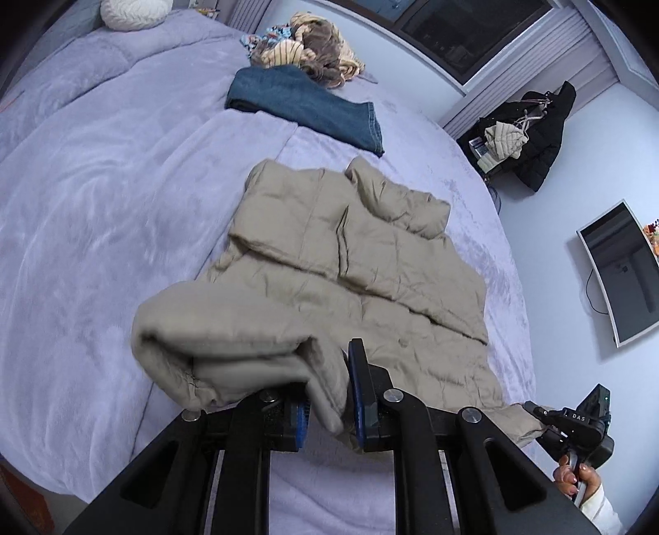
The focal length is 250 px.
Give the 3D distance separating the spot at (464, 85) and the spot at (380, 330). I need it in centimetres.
about 207.6 centimetres

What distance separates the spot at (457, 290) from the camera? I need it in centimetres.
about 45.2 centimetres

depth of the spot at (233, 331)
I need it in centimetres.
about 7.0 centimetres

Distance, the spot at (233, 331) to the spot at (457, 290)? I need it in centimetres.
about 46.8 centimetres

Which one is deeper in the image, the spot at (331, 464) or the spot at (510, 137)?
the spot at (510, 137)

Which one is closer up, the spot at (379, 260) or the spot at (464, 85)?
the spot at (379, 260)

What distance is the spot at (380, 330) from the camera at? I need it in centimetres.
about 33.1 centimetres

